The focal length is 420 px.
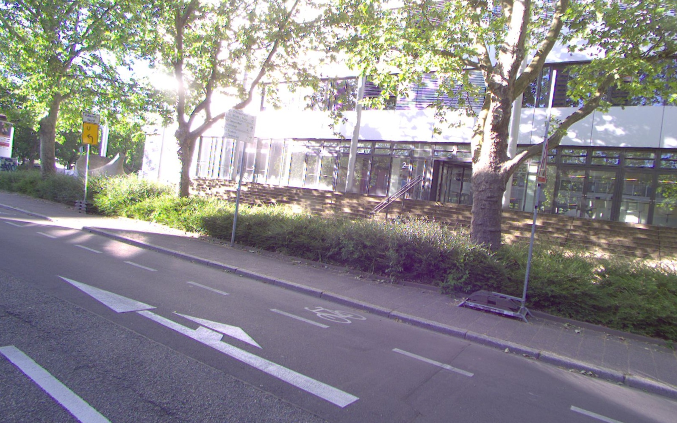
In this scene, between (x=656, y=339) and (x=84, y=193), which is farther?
(x=84, y=193)

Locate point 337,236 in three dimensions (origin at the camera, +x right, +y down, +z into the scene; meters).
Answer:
(-0.01, 0.58, 10.04)

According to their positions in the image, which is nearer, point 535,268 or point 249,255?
point 535,268

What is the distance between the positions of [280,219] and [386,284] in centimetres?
474

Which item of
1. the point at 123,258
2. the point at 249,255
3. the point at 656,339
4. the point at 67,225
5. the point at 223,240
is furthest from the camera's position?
the point at 67,225

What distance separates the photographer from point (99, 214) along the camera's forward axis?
15.6 m

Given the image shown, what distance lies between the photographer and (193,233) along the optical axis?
12.9 m

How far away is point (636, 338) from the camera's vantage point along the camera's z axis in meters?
6.42

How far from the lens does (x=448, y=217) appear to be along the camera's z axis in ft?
53.4

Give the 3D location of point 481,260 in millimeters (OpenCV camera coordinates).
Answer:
(2827, 924, 8112)

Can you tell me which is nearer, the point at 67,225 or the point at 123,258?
the point at 123,258

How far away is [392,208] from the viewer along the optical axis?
58.0 ft

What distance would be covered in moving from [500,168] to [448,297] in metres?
2.77

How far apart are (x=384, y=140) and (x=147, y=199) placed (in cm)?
1337

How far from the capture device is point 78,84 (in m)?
22.4

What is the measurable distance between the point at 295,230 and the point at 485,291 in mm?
5204

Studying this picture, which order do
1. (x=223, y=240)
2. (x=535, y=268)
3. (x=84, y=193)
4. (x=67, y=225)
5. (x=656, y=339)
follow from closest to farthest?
(x=656, y=339), (x=535, y=268), (x=223, y=240), (x=67, y=225), (x=84, y=193)

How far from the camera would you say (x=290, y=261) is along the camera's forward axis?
34.0 ft

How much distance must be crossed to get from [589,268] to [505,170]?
2.44 m

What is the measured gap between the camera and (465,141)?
21.2m

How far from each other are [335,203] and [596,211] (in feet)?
37.9

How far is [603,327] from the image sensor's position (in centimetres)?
673

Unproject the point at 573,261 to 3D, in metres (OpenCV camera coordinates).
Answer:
(4.83, 1.00, 8.38)
